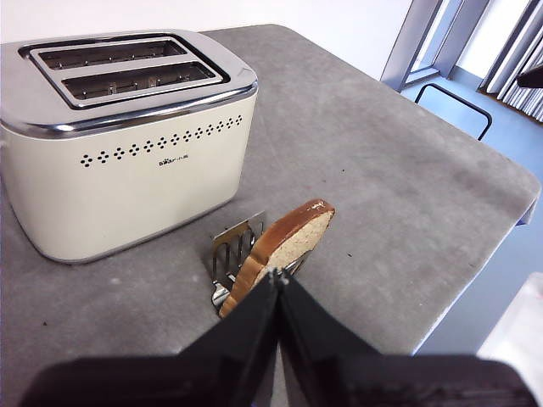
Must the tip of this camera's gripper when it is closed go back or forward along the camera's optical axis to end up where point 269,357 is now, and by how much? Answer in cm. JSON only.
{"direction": "back", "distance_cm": 2.4}

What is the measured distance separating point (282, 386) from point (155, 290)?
0.162 metres

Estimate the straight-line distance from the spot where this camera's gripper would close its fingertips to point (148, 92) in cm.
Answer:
27.2

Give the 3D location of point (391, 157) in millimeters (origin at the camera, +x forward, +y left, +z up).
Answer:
(712, -209, 86)

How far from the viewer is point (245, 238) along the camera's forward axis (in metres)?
0.488

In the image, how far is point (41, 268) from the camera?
0.400 metres

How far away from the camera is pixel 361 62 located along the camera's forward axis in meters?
1.655

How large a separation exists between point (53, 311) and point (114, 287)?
0.058 metres

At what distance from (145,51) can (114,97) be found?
12.9 cm

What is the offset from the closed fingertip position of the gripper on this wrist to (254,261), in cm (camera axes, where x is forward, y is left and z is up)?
(19.0, 2.0, -2.2)

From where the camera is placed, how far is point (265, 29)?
1.043 metres

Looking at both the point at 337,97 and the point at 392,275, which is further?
the point at 337,97

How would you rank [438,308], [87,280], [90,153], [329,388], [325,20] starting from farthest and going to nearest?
[325,20] > [438,308] > [87,280] > [90,153] > [329,388]

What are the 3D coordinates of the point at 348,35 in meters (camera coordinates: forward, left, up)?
(1.462, -0.266, 0.639)

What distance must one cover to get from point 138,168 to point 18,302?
0.175m

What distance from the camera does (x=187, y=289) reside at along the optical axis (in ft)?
1.376

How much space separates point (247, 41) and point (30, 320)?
2.606ft

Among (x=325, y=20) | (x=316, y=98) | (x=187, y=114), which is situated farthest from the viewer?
(x=325, y=20)

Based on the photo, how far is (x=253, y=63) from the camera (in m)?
0.871

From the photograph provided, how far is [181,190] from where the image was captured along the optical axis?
1.370ft

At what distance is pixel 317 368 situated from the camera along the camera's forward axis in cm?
6.9

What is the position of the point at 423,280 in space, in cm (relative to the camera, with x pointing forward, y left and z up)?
(50.7, -19.1, -10.0)

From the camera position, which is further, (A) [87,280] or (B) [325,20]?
(B) [325,20]

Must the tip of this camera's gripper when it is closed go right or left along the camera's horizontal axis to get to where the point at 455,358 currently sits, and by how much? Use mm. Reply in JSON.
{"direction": "right", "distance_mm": 26}

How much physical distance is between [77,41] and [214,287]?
291 millimetres

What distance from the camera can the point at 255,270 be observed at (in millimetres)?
322

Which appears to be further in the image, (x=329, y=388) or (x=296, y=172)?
(x=296, y=172)
